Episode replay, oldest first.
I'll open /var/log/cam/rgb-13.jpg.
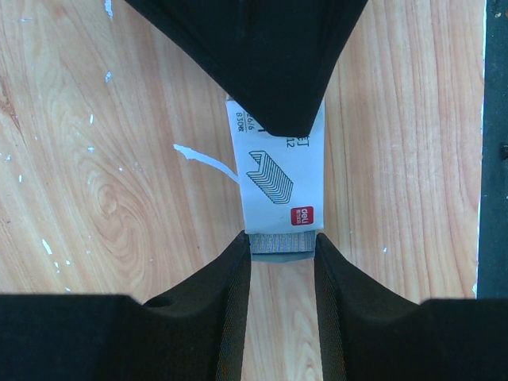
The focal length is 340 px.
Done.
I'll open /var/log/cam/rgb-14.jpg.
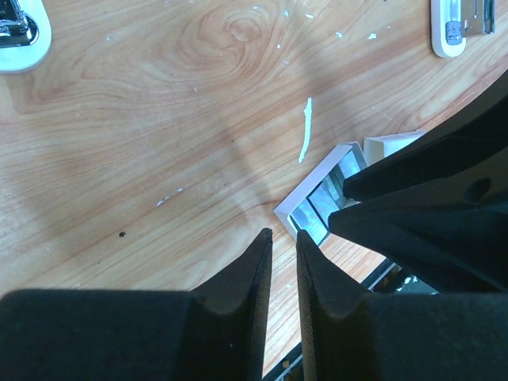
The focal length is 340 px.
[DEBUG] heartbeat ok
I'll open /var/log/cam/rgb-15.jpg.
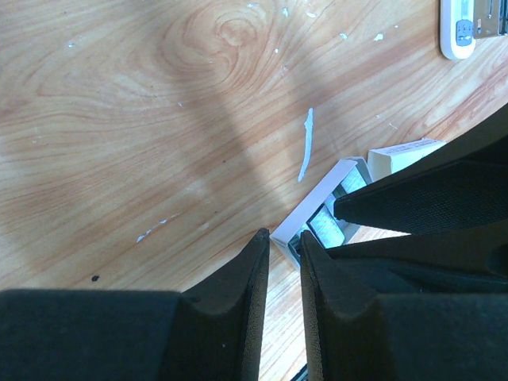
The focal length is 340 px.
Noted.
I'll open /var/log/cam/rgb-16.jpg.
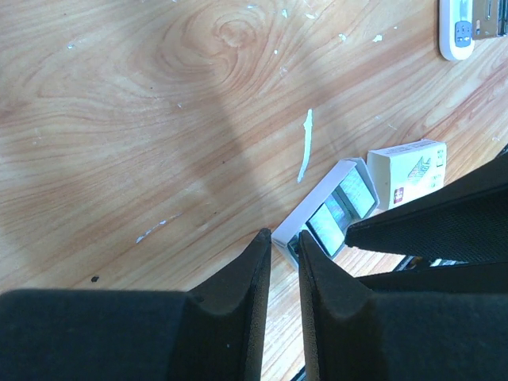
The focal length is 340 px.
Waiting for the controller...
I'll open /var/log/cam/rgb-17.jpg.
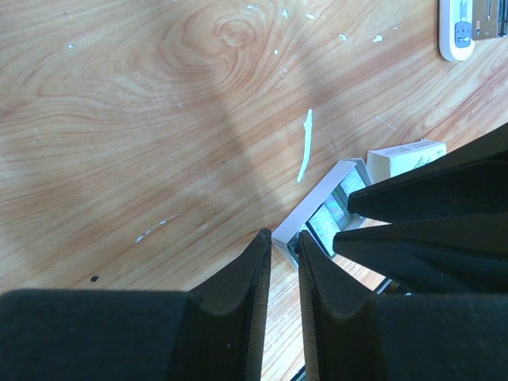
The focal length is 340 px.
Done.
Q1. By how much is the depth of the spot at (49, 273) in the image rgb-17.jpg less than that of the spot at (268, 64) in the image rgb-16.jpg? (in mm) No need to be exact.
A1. 29

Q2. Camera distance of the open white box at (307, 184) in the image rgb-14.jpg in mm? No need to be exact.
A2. 177

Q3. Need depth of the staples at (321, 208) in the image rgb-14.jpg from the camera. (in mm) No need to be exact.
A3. 174

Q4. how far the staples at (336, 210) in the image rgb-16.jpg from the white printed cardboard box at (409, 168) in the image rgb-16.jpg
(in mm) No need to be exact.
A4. 53

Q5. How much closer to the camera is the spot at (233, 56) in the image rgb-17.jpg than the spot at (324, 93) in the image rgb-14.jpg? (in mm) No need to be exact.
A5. 48

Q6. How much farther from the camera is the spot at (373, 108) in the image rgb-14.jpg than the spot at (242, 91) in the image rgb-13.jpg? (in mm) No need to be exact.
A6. 113

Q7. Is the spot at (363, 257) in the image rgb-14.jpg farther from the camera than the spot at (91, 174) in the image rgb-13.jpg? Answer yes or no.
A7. yes

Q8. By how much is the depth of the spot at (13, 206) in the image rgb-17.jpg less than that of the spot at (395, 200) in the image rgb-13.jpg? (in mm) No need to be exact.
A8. 32

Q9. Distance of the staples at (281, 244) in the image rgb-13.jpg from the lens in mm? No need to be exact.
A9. 136

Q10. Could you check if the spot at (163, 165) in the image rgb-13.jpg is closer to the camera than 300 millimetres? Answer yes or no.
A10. yes

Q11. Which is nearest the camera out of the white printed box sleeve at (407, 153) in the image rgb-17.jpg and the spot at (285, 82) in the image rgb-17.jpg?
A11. spot at (285, 82) in the image rgb-17.jpg

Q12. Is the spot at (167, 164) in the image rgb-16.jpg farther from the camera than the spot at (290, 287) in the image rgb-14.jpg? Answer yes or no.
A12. no

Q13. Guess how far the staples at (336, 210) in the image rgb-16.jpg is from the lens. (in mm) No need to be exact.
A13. 161

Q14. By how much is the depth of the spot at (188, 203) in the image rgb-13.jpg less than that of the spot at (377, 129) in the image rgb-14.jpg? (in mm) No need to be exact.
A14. 45

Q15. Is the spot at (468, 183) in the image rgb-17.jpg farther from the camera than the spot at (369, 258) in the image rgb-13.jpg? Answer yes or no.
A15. no

